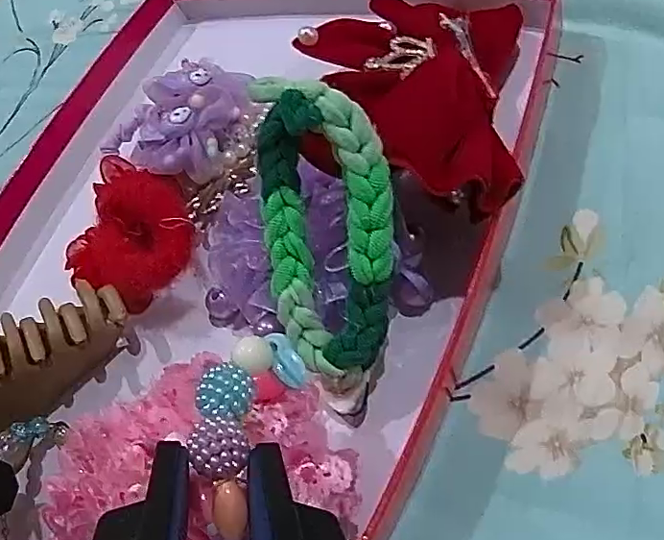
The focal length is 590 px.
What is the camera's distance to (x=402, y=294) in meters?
0.176

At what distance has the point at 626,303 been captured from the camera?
6.30 inches

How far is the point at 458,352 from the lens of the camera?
146mm

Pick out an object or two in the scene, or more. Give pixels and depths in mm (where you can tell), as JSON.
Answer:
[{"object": "red bow", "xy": [438, 98], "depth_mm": 158}, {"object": "red-rimmed white tray", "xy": [425, 363]}, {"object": "green braided band", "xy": [321, 223]}, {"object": "colourful bead bracelet", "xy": [225, 398]}]

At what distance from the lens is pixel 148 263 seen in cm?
19.4

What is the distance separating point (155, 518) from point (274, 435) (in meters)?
0.053

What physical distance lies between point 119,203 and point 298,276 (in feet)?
0.298

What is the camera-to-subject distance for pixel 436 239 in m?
0.180

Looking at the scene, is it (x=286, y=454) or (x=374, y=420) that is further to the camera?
(x=374, y=420)

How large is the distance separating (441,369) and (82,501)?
3.91 inches

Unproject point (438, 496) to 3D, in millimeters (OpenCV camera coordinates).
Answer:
(31, 60, 150)

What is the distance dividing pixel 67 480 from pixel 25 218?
0.489ft

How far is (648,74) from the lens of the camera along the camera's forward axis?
19.9cm

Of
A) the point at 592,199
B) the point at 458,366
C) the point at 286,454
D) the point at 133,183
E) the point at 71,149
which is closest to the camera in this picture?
the point at 286,454

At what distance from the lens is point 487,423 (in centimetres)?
15.7

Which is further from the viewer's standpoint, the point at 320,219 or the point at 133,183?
the point at 133,183

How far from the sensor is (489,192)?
0.150 meters

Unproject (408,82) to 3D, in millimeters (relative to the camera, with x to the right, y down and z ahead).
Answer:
(23, -52, 160)
